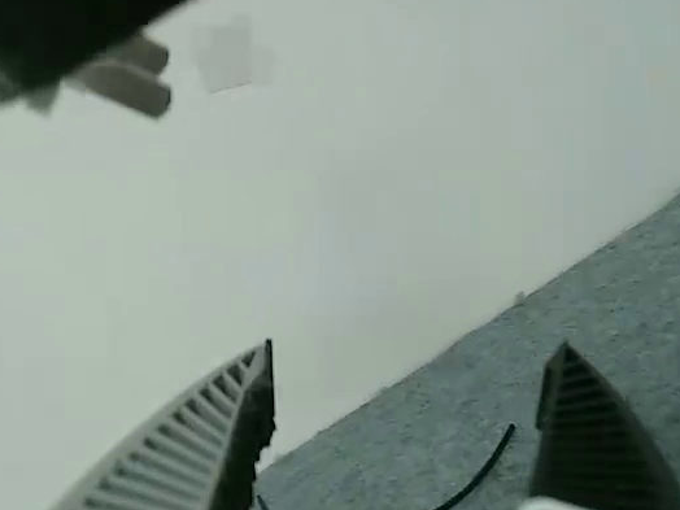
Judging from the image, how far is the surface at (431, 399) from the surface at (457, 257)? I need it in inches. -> Taking depth into account, the surface at (431, 399) and the surface at (457, 257) are 6.0in apart.
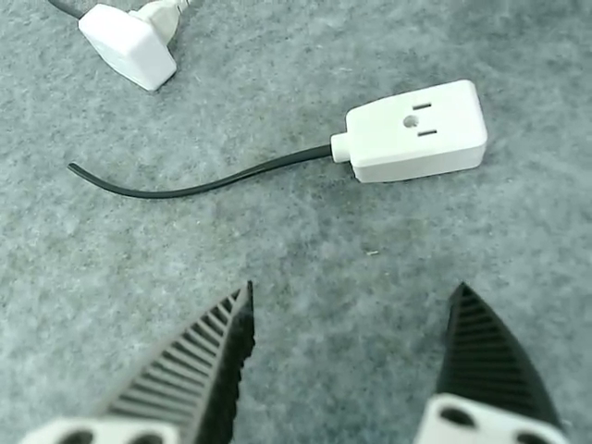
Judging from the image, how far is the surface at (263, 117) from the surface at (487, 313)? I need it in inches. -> Taking depth into account, the surface at (263, 117) and the surface at (487, 313) are 5.2in apart.
